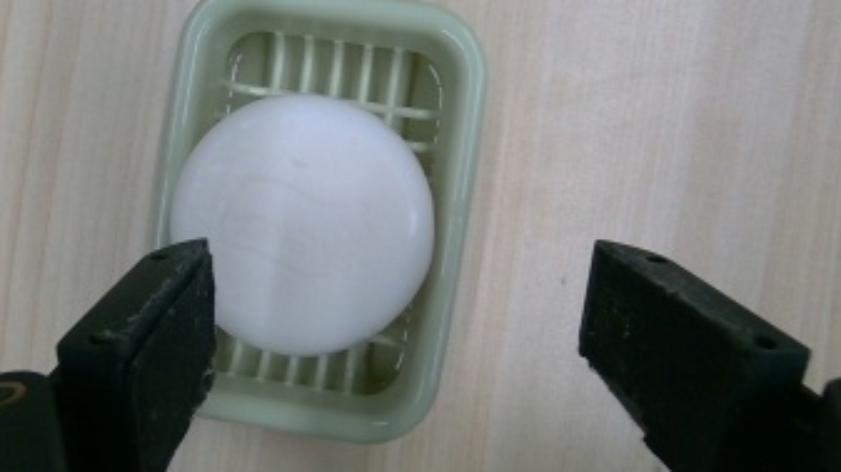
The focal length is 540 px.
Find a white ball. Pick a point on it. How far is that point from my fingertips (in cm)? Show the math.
Where the fingertips would meet: at (398, 276), depth ≈ 11.4 cm
White ball: at (305, 198), depth ≈ 12.7 cm
Ahead = object depth − fingertip depth = 12.7 − 11.4 = 1.3 cm
Right of the fingertips ≈ -2.0 cm
Down from the fingertips ≈ -1.7 cm
Distance = √(ahead² + right² + down²) = √(1.3² + (-2.0)² + (-1.7)²) = 2.9 cm
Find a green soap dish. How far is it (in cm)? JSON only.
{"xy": [280, 38], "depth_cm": 15.9}
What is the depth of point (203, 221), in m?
0.129
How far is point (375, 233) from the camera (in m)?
0.127
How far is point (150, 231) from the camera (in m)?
0.183
